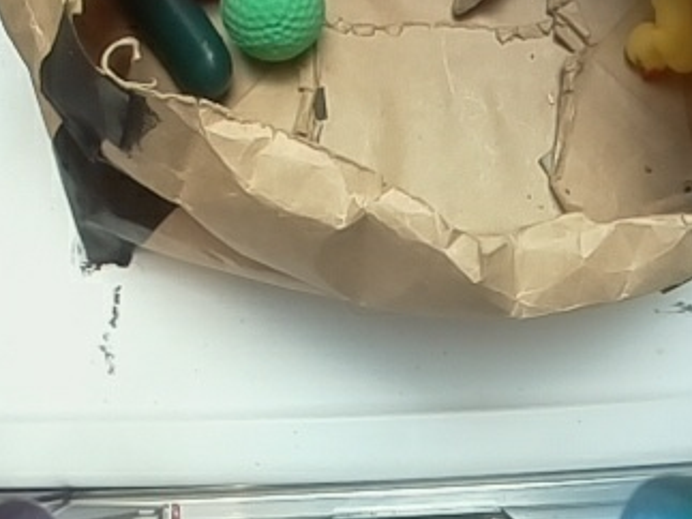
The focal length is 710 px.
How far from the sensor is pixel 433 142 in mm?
300

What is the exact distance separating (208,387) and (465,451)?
105 millimetres

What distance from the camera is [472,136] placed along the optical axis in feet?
0.987

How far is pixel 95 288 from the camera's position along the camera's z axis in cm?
28.3

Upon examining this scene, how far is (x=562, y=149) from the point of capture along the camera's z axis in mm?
299

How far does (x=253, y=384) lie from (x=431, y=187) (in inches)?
4.28

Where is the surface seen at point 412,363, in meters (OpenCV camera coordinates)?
(0.026, 0.041, 0.280)

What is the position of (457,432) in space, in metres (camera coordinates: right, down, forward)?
(0.044, 0.068, 0.277)

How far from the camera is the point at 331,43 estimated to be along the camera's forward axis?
0.307 metres

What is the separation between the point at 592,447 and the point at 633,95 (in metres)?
0.147

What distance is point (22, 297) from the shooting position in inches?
11.11

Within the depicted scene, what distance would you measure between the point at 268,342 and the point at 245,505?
66 millimetres

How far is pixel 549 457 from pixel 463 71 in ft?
0.537

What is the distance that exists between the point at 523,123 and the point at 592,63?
40 mm

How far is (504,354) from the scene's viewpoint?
281mm

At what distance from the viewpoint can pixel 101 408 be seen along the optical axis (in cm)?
27.7

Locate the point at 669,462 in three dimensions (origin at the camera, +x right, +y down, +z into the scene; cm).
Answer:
(12.9, 8.0, 27.7)

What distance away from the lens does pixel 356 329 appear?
281 mm
